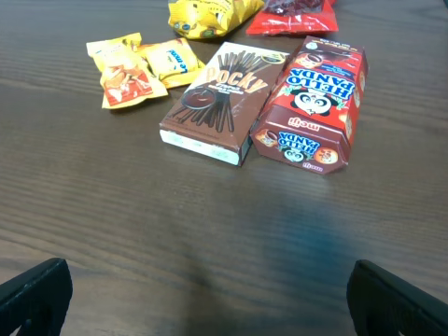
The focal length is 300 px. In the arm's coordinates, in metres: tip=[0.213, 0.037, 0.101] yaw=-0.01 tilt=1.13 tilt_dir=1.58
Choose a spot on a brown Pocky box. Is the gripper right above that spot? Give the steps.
Brown Pocky box: pixel (205, 125)
Spot straight below the gripper: below the picture
Offset right in the picture ≈ -0.003 m
Offset up in the picture ≈ 0.160 m
Picture right, in the arm's axes = (cos(yaw), sin(yaw)) = (cos(-0.01), sin(-0.01)) = (1.000, -0.010)
Picture up, in the arm's axes = (-sin(yaw), cos(yaw)) = (0.010, 1.000)
Move = offset right × picture right + offset up × picture up = -0.003 × (1.000, -0.010) + 0.160 × (0.010, 1.000) = (-0.001, 0.160) m
Goal = tip + move = (0.213, 0.037) + (-0.001, 0.160) = (0.212, 0.197) m
Distance to move = √((-0.001)² + 0.160²) = 0.160 m
Lined up (within 0.02 m)? 0.160 ≥ 0.02, so no
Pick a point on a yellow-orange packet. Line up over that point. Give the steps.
Yellow-orange packet: pixel (176, 65)
Spot straight below the gripper: below the picture
Offset right in the picture ≈ -0.035 m
Offset up in the picture ≈ 0.254 m
Picture right, in the arm's axes = (cos(yaw), sin(yaw)) = (cos(-0.01), sin(-0.01)) = (1.000, -0.010)
Picture up, in the arm's axes = (-sin(yaw), cos(yaw)) = (0.010, 1.000)
Move = offset right × picture right + offset up × picture up = -0.035 × (1.000, -0.010) + 0.254 × (0.010, 1.000) = (-0.032, 0.254) m
Goal = tip + move = (0.213, 0.037) + (-0.032, 0.254) = (0.181, 0.291) m
Distance to move = √((-0.032)² + 0.254²) = 0.256 m
Already lined up (within 0.02 m)? 0.256 ≥ 0.02, so no
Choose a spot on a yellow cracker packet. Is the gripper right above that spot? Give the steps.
Yellow cracker packet: pixel (203, 19)
Spot straight below the gripper: below the picture
Offset right in the picture ≈ -0.006 m
Offset up in the picture ≈ 0.327 m
Picture right, in the arm's axes = (cos(yaw), sin(yaw)) = (cos(-0.01), sin(-0.01)) = (1.000, -0.010)
Picture up, in the arm's axes = (-sin(yaw), cos(yaw)) = (0.010, 1.000)
Move = offset right × picture right + offset up × picture up = -0.006 × (1.000, -0.010) + 0.327 × (0.010, 1.000) = (-0.003, 0.327) m
Goal = tip + move = (0.213, 0.037) + (-0.003, 0.327) = (0.210, 0.364) m
Distance to move = √((-0.003)² + 0.327²) = 0.327 m
Lined up (within 0.02 m)? 0.327 ≥ 0.02, so no
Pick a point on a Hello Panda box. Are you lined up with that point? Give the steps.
Hello Panda box: pixel (302, 133)
Spot straight below the gripper: below the picture
Offset right in the picture ≈ 0.074 m
Offset up in the picture ≈ 0.136 m
Picture right, in the arm's axes = (cos(yaw), sin(yaw)) = (cos(-0.01), sin(-0.01)) = (1.000, -0.010)
Picture up, in the arm's axes = (-sin(yaw), cos(yaw)) = (0.010, 1.000)
Move = offset right × picture right + offset up × picture up = 0.074 × (1.000, -0.010) + 0.136 × (0.010, 1.000) = (0.075, 0.135) m
Goal = tip + move = (0.213, 0.037) + (0.075, 0.135) = (0.288, 0.172) m
Distance to move = √(0.075² + 0.135²) = 0.154 m
Lined up (within 0.02 m)? 0.154 ≥ 0.02, so no
